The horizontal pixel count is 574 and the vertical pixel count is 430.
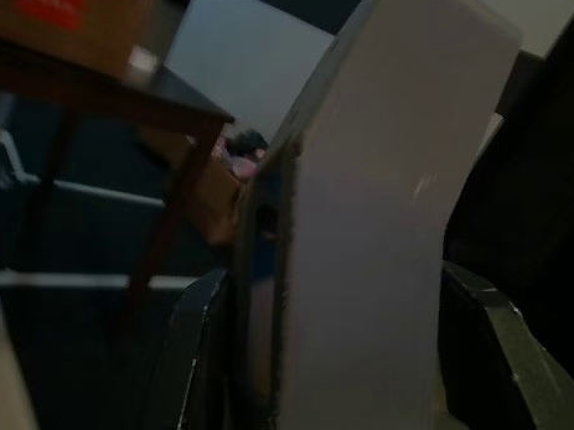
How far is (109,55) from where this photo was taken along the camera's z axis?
889 millimetres

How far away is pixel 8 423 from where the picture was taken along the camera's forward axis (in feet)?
2.85

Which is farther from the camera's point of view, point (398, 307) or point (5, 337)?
point (5, 337)

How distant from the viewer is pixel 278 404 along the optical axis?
69mm

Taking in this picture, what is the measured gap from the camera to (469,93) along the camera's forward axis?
3.35 inches

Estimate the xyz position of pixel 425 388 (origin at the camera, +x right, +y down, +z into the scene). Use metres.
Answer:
(0.021, 0.027, 0.078)

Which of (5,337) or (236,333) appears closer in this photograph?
(236,333)

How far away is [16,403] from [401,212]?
40.42 inches

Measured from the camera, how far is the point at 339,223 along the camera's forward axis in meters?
0.08

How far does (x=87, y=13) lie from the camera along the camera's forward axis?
2.718 feet

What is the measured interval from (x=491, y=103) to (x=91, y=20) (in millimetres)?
889

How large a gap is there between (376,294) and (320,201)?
1.6cm

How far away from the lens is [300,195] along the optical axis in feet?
0.25

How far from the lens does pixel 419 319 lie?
0.08m

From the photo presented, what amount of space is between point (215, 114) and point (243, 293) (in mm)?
1032

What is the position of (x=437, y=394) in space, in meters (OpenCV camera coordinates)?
(0.024, 0.029, 0.082)

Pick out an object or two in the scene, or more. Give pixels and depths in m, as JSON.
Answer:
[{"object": "pale carton", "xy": [379, 226], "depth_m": 0.078}]
